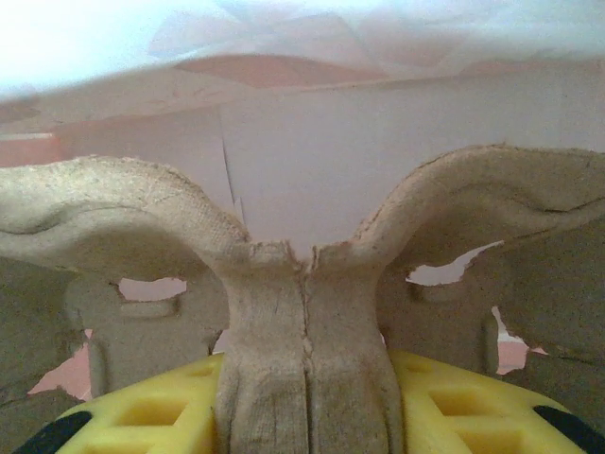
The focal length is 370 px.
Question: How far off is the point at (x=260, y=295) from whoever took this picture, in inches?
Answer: 2.6 inches

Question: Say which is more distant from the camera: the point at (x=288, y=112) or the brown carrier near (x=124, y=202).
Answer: The point at (x=288, y=112)

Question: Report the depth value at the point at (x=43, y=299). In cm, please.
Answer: 10.0 centimetres

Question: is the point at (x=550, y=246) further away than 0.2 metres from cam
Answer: No

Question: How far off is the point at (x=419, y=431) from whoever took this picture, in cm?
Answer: 6.1 centimetres

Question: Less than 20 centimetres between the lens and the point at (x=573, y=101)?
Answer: Yes

